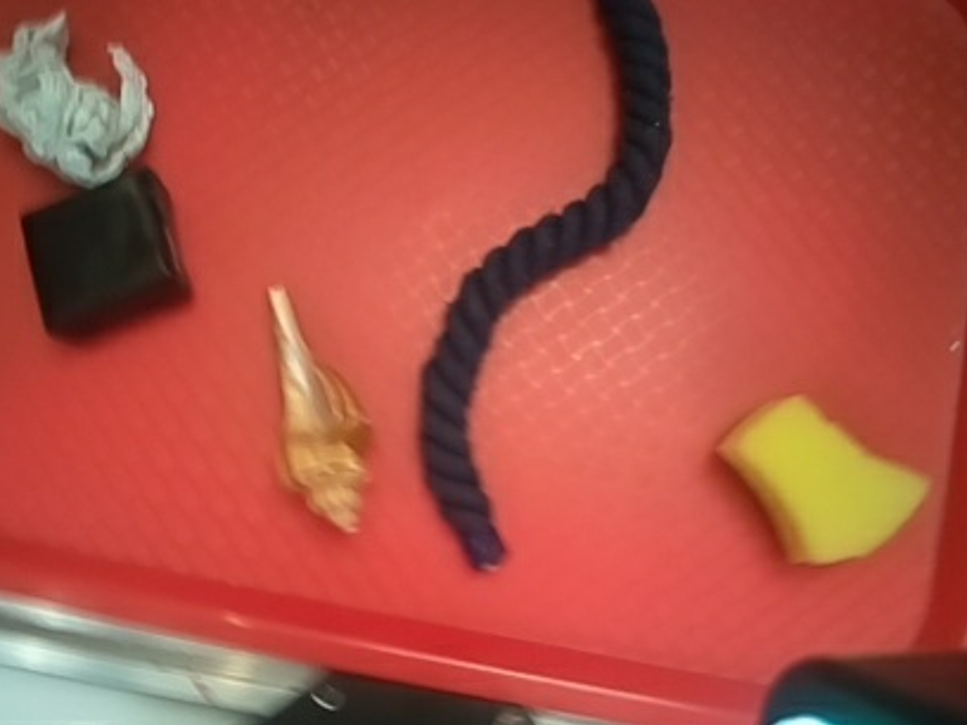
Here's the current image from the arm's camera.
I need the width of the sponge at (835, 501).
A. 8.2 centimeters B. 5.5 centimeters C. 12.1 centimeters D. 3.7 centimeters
D
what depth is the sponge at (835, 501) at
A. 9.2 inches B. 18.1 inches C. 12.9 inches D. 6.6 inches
A
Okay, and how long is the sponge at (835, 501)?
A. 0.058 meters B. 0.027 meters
A
